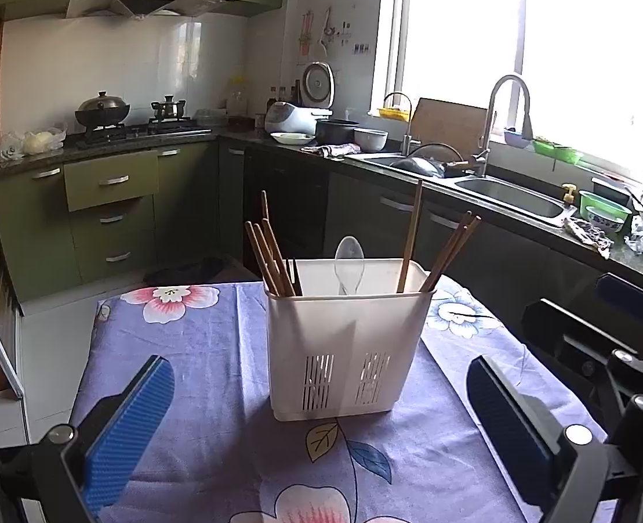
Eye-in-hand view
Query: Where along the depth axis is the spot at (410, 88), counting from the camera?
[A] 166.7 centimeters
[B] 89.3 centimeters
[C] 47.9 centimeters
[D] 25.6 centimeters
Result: A
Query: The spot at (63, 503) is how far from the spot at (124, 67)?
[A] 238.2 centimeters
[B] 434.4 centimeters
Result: A
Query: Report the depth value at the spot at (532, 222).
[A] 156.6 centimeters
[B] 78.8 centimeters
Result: B
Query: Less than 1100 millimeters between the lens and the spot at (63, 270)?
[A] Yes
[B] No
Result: B
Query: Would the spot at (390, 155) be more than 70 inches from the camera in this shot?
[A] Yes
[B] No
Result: B
